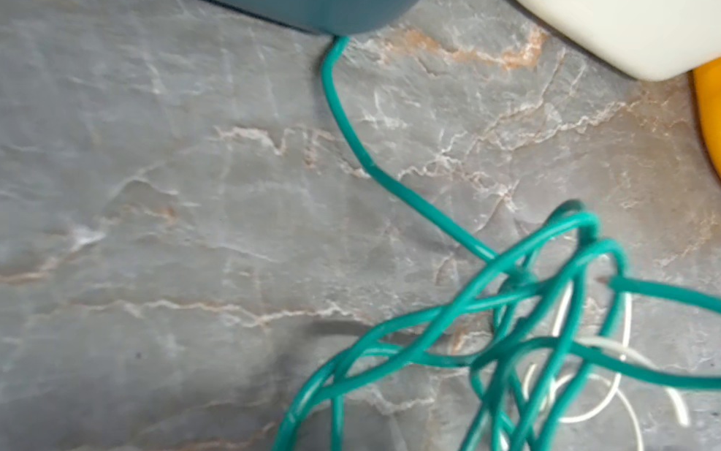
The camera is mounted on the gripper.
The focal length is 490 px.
Q1. What distance separates point [268, 376] from point [44, 120]? I need it in inches.
A1. 2.6 in

Q2. Could you figure out which of point [589, 50] and point [268, 376] is farther away?
A2. point [589, 50]

Q3. Can you tell how far point [273, 177] is from the camera? I need it in inches.
A3. 4.9 in

Q4. How much deeper does point [368, 224] sit in the image than point [44, 120]? I need it in inches.
A4. 1.3 in

